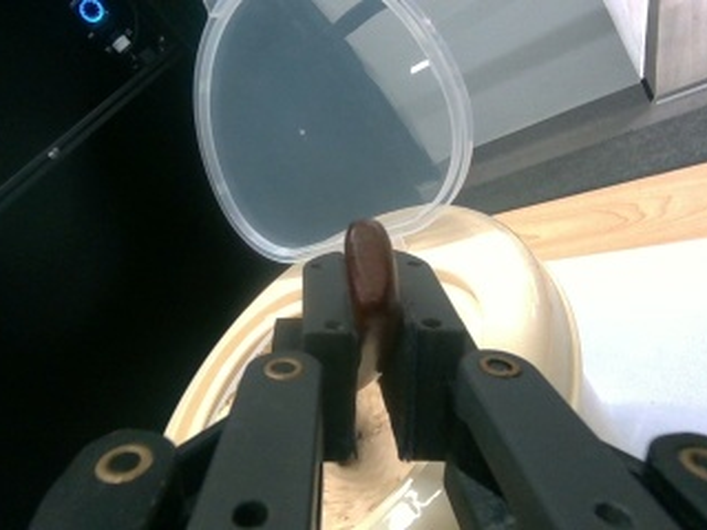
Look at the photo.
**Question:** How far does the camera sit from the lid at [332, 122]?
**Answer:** 21.2 cm

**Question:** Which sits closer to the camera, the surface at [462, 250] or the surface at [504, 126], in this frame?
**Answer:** The surface at [462, 250]

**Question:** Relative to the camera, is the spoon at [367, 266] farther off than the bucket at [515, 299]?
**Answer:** No

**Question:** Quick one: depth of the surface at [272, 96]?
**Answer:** 22.7 cm

